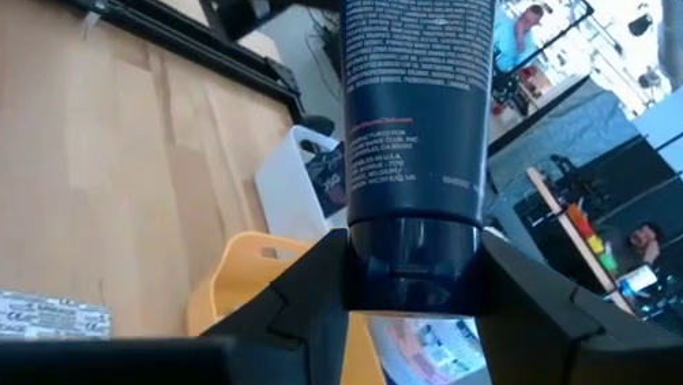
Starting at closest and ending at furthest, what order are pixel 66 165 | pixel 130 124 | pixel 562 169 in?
pixel 66 165, pixel 130 124, pixel 562 169

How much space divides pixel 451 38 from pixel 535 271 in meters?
0.049

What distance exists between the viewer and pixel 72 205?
0.363 m

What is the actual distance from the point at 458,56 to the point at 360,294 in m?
0.053

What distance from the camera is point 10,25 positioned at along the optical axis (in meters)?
0.420

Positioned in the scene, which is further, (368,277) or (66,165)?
(66,165)

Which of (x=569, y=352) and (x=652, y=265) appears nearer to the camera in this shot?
(x=569, y=352)

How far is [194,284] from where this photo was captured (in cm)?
40.2

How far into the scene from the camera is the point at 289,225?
1.628 ft

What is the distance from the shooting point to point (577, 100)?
339.5 centimetres

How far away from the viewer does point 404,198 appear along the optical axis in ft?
0.291

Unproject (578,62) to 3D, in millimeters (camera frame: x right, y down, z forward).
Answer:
(1965, -1079, 3487)

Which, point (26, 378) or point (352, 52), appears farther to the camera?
point (352, 52)

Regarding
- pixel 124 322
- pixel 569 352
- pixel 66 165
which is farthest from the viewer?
pixel 66 165

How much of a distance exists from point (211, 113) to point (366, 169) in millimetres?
517

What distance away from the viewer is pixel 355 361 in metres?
0.407

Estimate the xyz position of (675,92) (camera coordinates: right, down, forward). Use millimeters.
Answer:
(2698, -807, 3343)

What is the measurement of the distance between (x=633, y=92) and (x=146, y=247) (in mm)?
4085

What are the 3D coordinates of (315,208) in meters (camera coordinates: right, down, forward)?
(-0.026, 0.016, 0.469)

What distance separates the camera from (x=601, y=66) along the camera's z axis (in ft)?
11.529

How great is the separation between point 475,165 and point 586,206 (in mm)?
3696

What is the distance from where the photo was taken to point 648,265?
9.715 ft

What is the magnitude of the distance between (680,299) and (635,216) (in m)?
0.658
